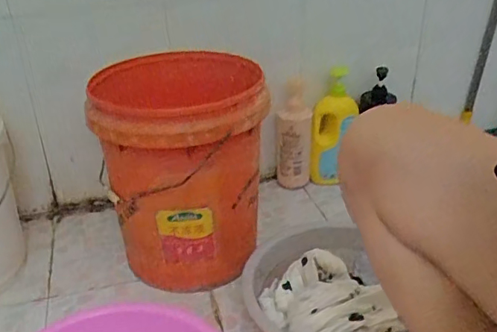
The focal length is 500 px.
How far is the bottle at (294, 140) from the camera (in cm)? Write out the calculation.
Edge pixels: (295, 76), (290, 189)
Actual size: about 27.0 cm
Size in the image = sqrt((295 - 290)^2 + (189 - 76)^2) = 113 px
Distance from the camera = focal length * actual size / size in the image = 500 * 27.0 / 113 = 119.5 cm
